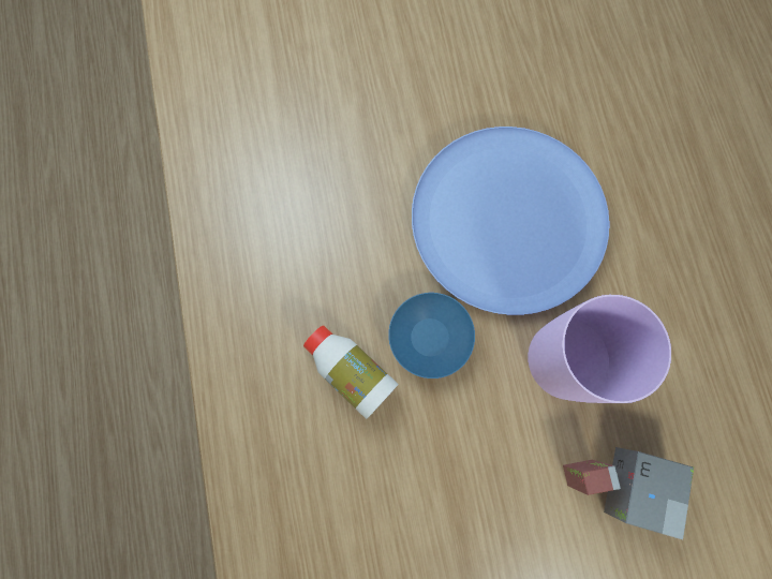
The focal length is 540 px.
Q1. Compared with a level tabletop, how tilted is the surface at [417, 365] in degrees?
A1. 43°

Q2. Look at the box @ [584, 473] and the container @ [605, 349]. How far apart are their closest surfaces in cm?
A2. 5.8 centimeters

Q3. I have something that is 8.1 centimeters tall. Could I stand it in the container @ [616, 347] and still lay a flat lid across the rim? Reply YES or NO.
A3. YES

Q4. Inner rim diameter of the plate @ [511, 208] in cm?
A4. 21.3 centimeters

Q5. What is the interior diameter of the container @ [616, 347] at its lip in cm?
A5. 8.8 centimeters

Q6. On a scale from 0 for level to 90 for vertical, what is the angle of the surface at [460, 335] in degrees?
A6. 41°

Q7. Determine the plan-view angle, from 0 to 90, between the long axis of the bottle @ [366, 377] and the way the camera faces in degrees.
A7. 47°

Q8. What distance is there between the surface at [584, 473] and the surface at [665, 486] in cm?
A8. 7.6 centimeters

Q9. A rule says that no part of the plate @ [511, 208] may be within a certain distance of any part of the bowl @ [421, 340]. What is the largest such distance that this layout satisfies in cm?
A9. 0.9 centimeters

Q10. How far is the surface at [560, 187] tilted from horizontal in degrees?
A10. 0°

